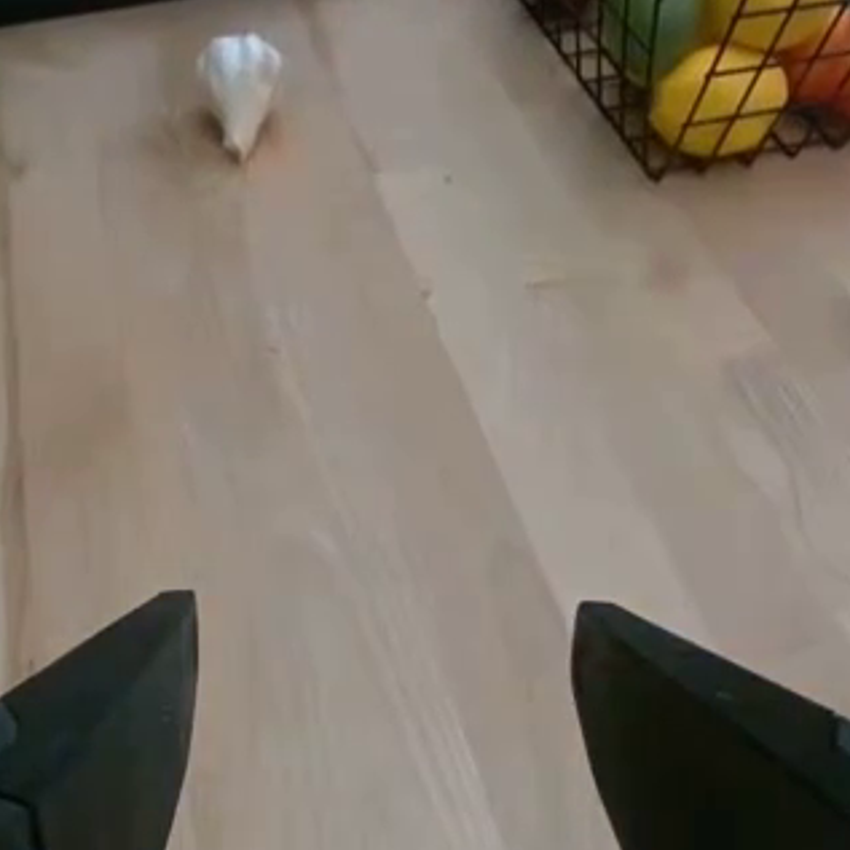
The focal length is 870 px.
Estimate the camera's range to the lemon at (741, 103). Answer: Estimated at 41.4 cm.
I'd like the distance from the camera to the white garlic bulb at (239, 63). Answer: Around 45.2 cm.
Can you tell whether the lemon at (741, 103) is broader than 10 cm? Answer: No.
